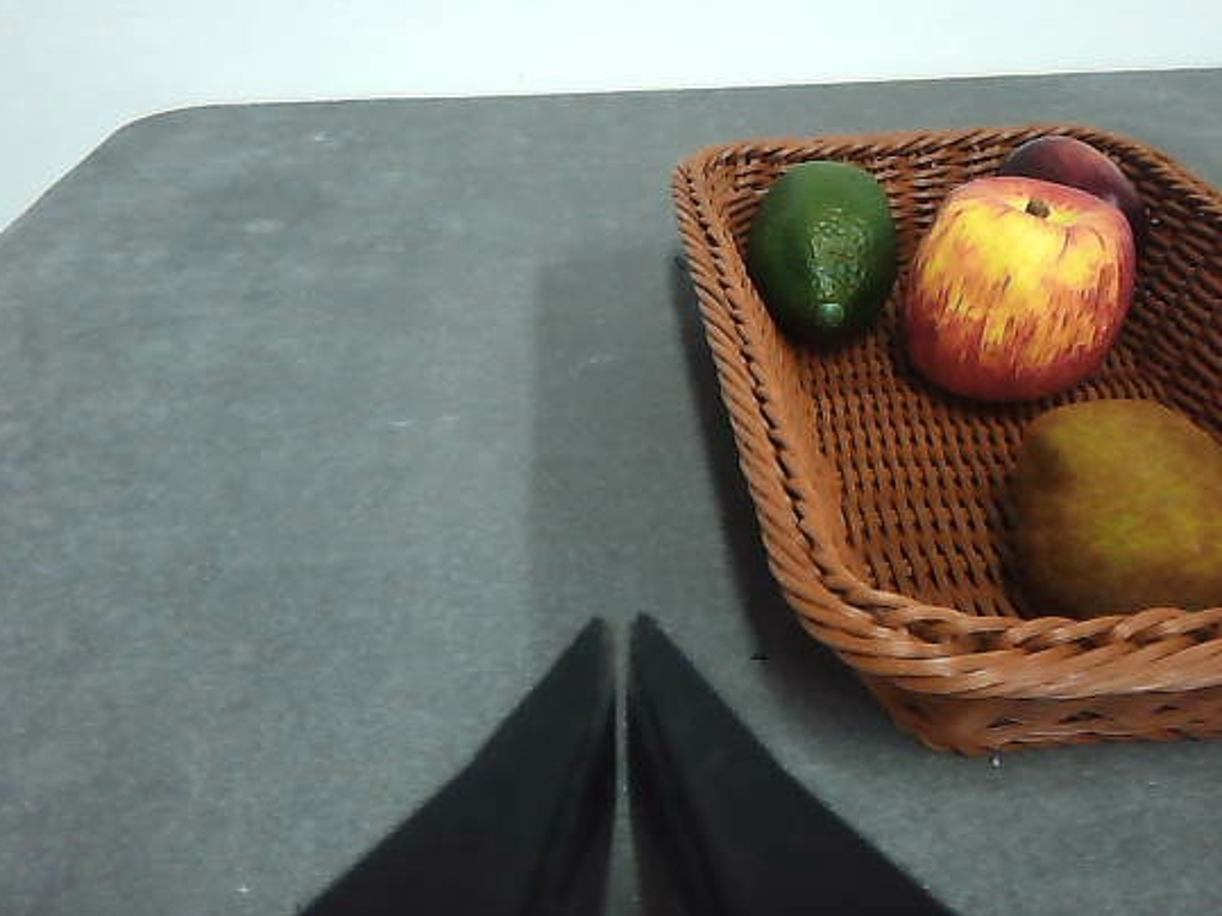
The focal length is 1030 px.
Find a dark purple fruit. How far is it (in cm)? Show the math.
Pixel: (1071, 166)
Edge pixels: (1016, 147), (1133, 189)
Apparent size = √((1133 − 1016)² + (189 − 147)²) = 124 px
Physical size ≈ 4.3 cm
Depth = focal length × physical size ÷ apparent size = 1030 × 4.3 ÷ 124 = 35.7 cm
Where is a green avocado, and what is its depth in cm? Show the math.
Pixel: (826, 243)
Edge pixels: (787, 170), (864, 324)
Apparent size = √((864 − 787)² + (324 − 170)²) = 172 px
Physical size ≈ 6.6 cm
Depth = focal length × physical size ÷ apparent size = 1030 × 6.6 ÷ 172 = 39.5 cm
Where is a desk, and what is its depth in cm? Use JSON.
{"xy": [264, 488], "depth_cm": 33.6}
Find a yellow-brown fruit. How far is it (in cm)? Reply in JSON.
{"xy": [1134, 506], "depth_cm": 24.3}
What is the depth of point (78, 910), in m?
0.217
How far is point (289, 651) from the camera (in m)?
0.277
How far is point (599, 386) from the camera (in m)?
0.385
